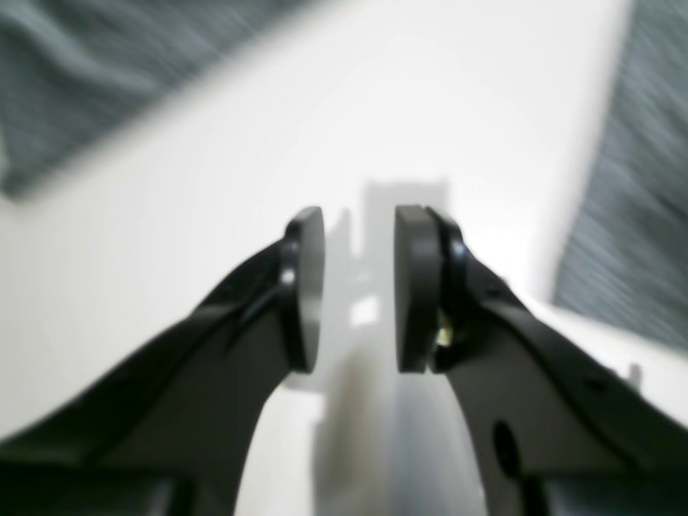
Q: Pixel (485, 75) is it farther from camera than pixel (62, 273)? Answer yes or no.
A: no
Q: Is pixel (365, 354) in front of pixel (117, 150), as seen from the camera? Answer yes or no.
A: yes
Q: At what distance from the camera does pixel (492, 137) appear?
A: The camera's distance to pixel (492, 137) comes out to 154 millimetres.
Q: farther from camera: pixel (449, 285) than pixel (208, 165)? Answer yes or no.
A: no
Q: Next, the distance between pixel (449, 285) and pixel (365, 354).
A: Straight-line distance, pixel (449, 285) to pixel (365, 354): 91 millimetres.
